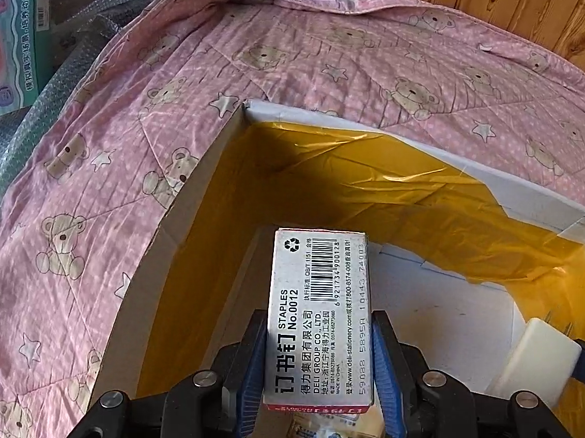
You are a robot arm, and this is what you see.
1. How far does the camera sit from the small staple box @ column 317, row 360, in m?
0.103 m
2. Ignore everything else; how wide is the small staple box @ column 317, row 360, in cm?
3.6 cm
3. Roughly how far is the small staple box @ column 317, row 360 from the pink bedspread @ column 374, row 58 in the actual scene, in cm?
35.7 cm
